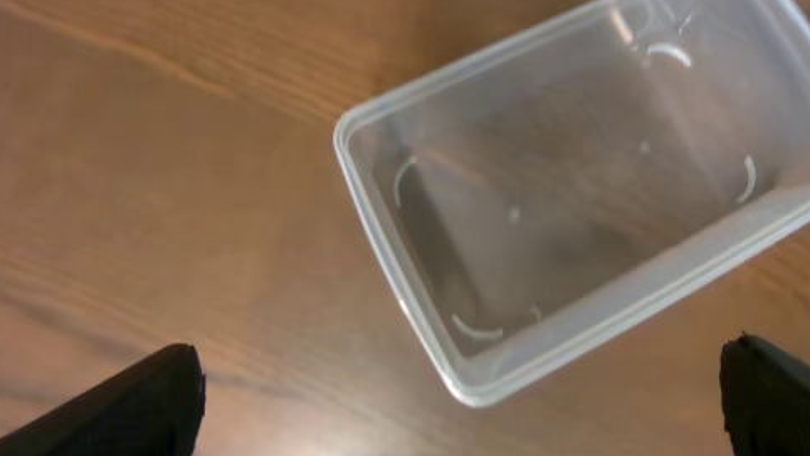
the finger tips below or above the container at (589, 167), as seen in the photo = below
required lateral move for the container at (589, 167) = right
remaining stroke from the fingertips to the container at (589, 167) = 0.321 metres
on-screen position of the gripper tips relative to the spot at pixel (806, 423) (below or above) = above
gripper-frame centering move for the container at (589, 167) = right 0.087 metres, then down 0.116 metres
